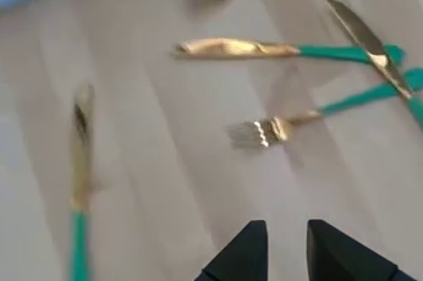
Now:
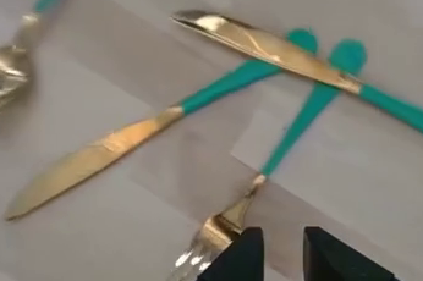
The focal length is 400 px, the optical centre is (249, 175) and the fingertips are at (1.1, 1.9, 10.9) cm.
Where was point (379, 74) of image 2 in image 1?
out of view
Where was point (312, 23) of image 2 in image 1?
[407, 48]
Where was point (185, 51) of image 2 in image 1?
[320, 22]
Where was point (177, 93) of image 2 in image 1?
[300, 40]
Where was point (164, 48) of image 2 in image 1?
[309, 14]
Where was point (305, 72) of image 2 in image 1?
[383, 71]
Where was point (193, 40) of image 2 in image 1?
[329, 19]
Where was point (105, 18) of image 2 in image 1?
out of view
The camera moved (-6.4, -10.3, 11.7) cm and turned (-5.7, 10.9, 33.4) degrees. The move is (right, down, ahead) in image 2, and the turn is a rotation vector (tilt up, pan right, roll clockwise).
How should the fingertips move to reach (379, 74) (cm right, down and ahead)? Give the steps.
Match in image 1: out of view, so can't triangulate
Depth by eye ≈ 26.8 cm
Right of the camera = (x − centre x) × depth ÷ focal length = (379 − 249) × 26.8 ÷ 400 = 8.7 cm
Down from the camera = (y − centre y) × depth ÷ focal length = (74 − 175) × 26.8 ÷ 400 = -6.8 cm
Offset = (right, down, depth) − fingertips = (8.7, -6.8, 26.8) − (1.1, 1.9, 10.9) = (7.6, -8.7, 15.9) cm
Between the fingers? no
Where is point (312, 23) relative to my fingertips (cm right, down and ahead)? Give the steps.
Match in image 1: (407, 48)
Lens distortion: small
With the camera's turn undone = (407, 48) rotated by (5.7, -10.9, -33.4) degrees = (227, -36)
Parallax in x = 227 − 312 = -85 px
Pixels from centre = 227 − 249 = -22 px
Depth = (focal length × move right − pixels from centre × move ahead) ÷ parallax = (400 × (-6.4) − (-22) × 11.7) ÷ (-85) = (-2560 − (-257.4)) ÷ (-85) = -2302.6 ÷ (-85) = 27.1 cm
Right of the camera = (x − centre x) × depth ÷ focal length = (312 − 249) × 27.1 ÷ 400 = 4.3 cm
Down from the camera = (y − centre y) × depth ÷ focal length = (23 − 175) × 27.1 ÷ 400 = -10.3 cm
Offset = (right, down, depth) − fingertips = (4.3, -10.3, 27.1) − (1.1, 1.9, 10.9) = (3.2, -12.2, 16.2) cm
Between the fingers? no
